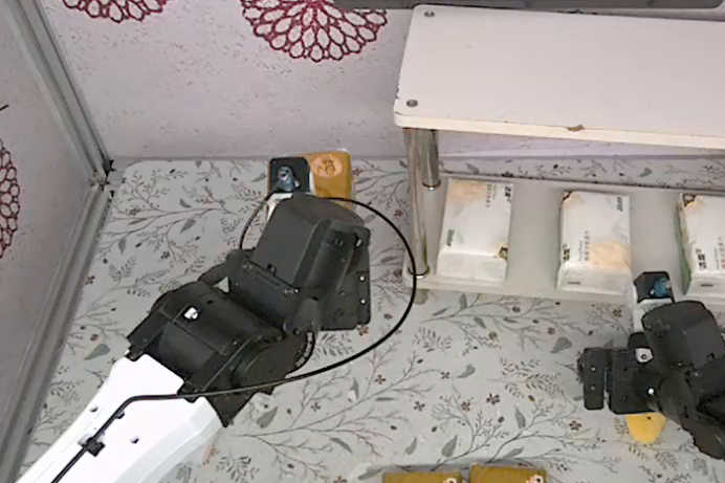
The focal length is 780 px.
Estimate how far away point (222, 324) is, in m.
0.488
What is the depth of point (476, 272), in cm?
99.5
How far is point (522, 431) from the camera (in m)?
0.950
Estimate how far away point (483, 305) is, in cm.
107.1
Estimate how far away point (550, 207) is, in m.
1.073
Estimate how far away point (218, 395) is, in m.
0.476
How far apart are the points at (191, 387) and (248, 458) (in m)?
0.505
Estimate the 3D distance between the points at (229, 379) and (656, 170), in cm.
91.6
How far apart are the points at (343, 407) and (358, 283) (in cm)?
34.7
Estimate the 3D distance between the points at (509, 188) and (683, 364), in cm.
40.8
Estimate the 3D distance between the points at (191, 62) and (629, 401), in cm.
77.4
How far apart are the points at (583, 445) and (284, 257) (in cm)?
55.2
